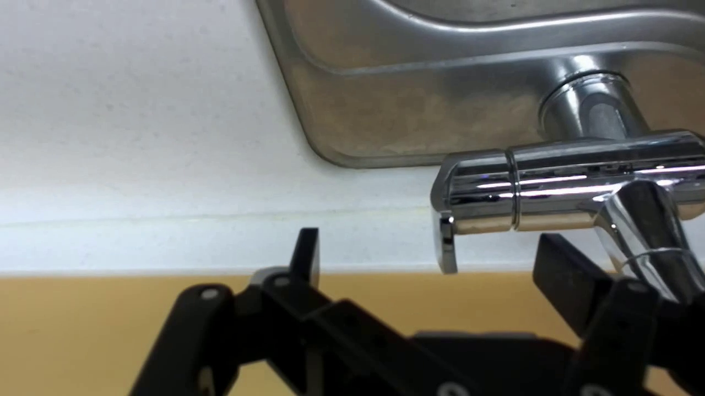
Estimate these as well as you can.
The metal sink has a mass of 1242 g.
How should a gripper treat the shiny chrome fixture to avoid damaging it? Grip gently and avoid scratching it.
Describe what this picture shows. A black robotic gripper is seen from above near a shiny chrome faucet, beside a metal sink set in a white countertop with a yellowish surface along its edge.
How far is it from the surface at 100,62 over to the point seen at 446,245? In cm, please. I'd say 23 cm.
Which one is less deep in the scene, the surface at 646,241 or the surface at 343,83? The surface at 646,241 is closest.
Say the depth of the point seen at 446,245. In cm, please. I'd estimate 22 cm.
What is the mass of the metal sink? 1242 g
What's the distance to the surface at 359,287 from the camera position? In cm, please. That's 33 cm.
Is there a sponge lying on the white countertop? No, there is no sponge on the countertop.
